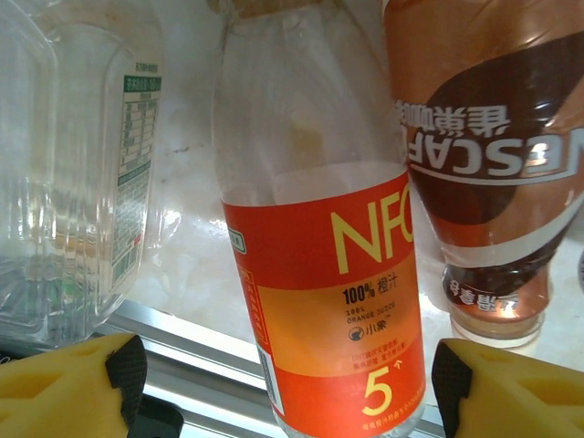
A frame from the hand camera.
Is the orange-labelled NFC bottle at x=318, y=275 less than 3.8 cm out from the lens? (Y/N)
N
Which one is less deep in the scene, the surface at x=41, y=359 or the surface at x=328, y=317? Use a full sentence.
Of the surface at x=41, y=359 and the surface at x=328, y=317, nearest the camera position is the surface at x=41, y=359.
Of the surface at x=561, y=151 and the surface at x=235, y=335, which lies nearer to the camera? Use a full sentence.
Between the surface at x=235, y=335 and the surface at x=561, y=151, the nearer to the camera turns out to be the surface at x=561, y=151.
